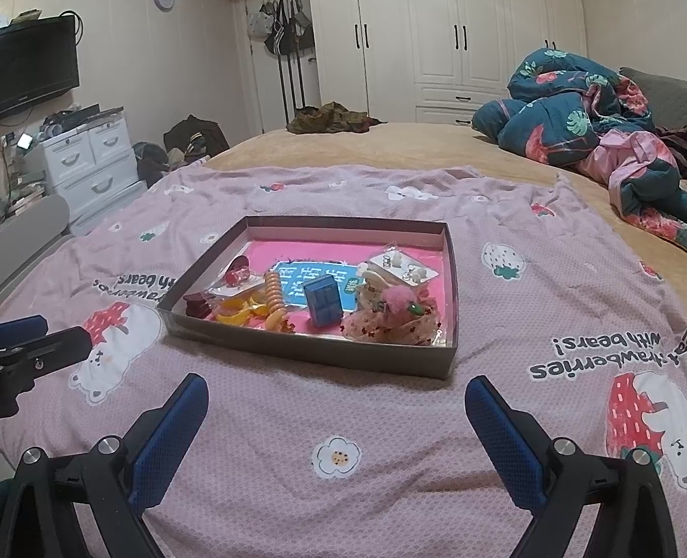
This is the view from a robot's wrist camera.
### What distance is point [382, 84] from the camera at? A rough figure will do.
228 cm from the camera.

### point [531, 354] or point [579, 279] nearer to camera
Should be point [531, 354].

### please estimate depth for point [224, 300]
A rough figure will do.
Its depth is about 32 cm.

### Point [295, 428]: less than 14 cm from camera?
no

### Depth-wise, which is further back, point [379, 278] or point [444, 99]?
point [444, 99]

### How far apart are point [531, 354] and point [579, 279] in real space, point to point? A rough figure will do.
They're about 16 cm apart.

